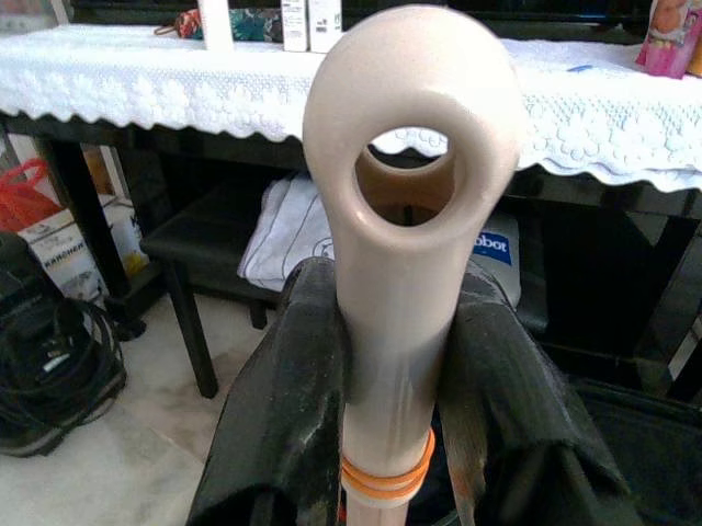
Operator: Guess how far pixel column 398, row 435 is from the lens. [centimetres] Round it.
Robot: 9 centimetres
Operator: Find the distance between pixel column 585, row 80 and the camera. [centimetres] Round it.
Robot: 56 centimetres
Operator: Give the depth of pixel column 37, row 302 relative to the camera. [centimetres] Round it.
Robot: 91 centimetres
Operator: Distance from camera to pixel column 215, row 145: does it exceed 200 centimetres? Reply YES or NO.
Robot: NO
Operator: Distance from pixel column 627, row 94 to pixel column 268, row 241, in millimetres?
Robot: 541 millimetres
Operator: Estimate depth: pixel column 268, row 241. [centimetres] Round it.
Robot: 74 centimetres
